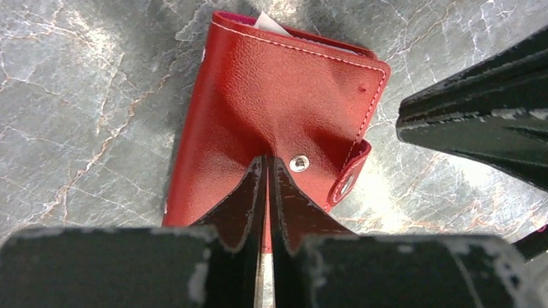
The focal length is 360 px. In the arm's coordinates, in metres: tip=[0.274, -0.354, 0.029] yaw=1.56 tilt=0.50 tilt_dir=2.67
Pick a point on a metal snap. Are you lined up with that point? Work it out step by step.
Metal snap: at (299, 163)
Going straight down, the gripper lands at: (258, 144)
Offset right in the image ≈ 0.015 m
Offset up in the image ≈ -0.003 m
Image right, in the arm's axes = (cos(yaw), sin(yaw)) = (cos(1.56), sin(1.56)) = (0.011, 1.000)
Image up, in the arm's axes = (-sin(yaw), cos(yaw)) = (-1.000, 0.011)
Move = offset right × image right + offset up × image up = 0.015 × (0.011, 1.000) + (-0.003) × (-1.000, 0.011) = (0.003, 0.015) m
New position = tip + move = (0.274, -0.354) + (0.003, 0.015) = (0.277, -0.339) m
Distance to move = √(0.003² + 0.015²) = 0.015 m
Lined up (within 0.02 m)? 0.015 < 0.02, so yes
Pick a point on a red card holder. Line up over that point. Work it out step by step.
Red card holder: at (288, 93)
Going straight down, the gripper lands at: (258, 144)
Offset right in the image ≈ 0.009 m
Offset up in the image ≈ 0.031 m
Image right, in the arm's axes = (cos(yaw), sin(yaw)) = (cos(1.56), sin(1.56)) = (0.011, 1.000)
Image up, in the arm's axes = (-sin(yaw), cos(yaw)) = (-1.000, 0.011)
Move = offset right × image right + offset up × image up = 0.009 × (0.011, 1.000) + 0.031 × (-1.000, 0.011) = (-0.031, 0.009) m
New position = tip + move = (0.274, -0.354) + (-0.031, 0.009) = (0.243, -0.345) m
Distance to move = √((-0.031)² + 0.009²) = 0.032 m
Lined up before moving (within 0.02 m)? 0.032 ≥ 0.02, so no
